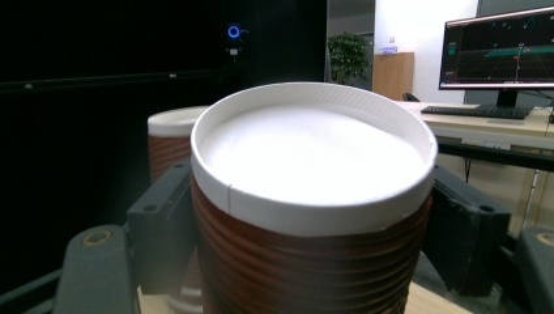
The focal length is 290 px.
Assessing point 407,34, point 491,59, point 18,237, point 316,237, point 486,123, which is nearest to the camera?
point 316,237

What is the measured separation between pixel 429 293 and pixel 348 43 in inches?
167.36

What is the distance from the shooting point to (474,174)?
4.091 ft

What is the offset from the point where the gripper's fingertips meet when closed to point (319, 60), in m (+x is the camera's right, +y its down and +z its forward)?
(0.196, -0.464, 1.247)

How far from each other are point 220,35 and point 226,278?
1587 millimetres

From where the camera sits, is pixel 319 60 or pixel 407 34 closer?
pixel 319 60

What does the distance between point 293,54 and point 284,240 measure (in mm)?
1423

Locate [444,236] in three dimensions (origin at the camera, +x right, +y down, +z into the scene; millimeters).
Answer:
(46, 22, 77)

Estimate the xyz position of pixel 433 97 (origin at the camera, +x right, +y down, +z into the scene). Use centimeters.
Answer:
(217.4, -81.8, 392.4)

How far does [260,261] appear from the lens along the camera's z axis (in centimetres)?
6.2

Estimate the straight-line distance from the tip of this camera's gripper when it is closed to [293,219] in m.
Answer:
0.056

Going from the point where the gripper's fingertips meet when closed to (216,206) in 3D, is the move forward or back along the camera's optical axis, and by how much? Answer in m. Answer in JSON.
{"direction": "back", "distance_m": 0.048}

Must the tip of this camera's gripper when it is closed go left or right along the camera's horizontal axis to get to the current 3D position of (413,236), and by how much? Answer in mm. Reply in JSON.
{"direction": "right", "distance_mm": 24}

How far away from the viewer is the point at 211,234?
0.224 feet

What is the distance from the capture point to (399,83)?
3994 millimetres

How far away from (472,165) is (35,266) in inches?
72.56

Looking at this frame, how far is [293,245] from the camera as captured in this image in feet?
0.194

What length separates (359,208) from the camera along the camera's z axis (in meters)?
0.057

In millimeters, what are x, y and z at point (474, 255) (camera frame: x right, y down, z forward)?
(49, 24, 69)

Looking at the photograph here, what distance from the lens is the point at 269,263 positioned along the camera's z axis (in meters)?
0.061

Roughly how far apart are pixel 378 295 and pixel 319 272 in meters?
0.017

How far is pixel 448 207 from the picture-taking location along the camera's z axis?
2.95 inches

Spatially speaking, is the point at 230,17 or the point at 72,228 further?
the point at 230,17

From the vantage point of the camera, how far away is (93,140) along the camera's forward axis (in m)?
1.143

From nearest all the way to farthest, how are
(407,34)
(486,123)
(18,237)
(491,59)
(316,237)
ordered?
1. (316,237)
2. (18,237)
3. (486,123)
4. (491,59)
5. (407,34)

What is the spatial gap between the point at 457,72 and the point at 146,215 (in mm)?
1801

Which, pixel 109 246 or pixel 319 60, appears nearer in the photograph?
pixel 109 246
